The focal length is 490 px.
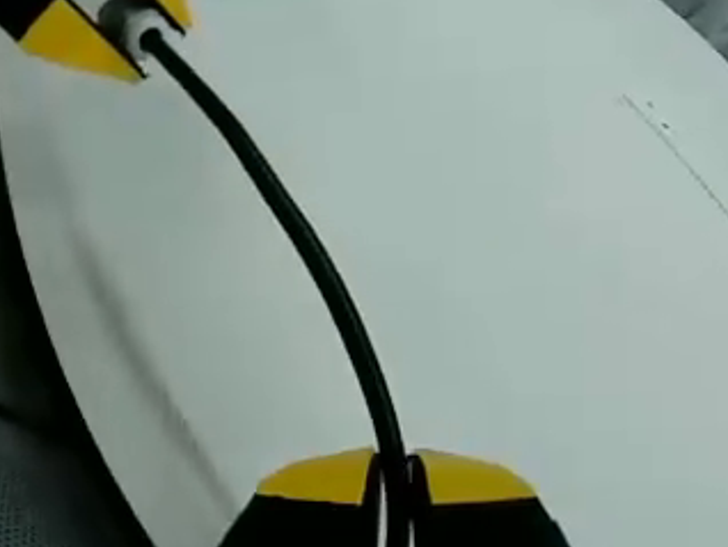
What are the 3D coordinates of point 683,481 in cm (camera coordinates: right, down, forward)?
(20.3, 14.1, 24.4)

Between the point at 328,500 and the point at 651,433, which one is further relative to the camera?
the point at 651,433

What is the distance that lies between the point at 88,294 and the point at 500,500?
21.5 cm

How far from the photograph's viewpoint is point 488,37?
0.436m

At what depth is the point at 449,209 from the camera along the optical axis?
304mm

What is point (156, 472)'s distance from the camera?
0.619 ft

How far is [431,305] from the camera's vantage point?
26.6 centimetres

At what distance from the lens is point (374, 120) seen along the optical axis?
1.077 ft

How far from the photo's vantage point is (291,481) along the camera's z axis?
93 mm

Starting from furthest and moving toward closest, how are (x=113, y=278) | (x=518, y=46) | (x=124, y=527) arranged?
1. (x=518, y=46)
2. (x=113, y=278)
3. (x=124, y=527)

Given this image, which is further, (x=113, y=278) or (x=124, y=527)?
(x=113, y=278)

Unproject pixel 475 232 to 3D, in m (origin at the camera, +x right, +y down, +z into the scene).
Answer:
(0.070, -0.026, 0.301)

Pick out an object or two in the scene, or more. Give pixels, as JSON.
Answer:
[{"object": "thick black round cable", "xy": [296, 230]}]

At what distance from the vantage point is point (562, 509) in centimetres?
22.2

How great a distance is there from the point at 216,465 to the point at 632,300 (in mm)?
288

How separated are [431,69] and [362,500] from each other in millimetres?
367

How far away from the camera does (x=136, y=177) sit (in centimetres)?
25.7

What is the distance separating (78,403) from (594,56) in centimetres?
60.0
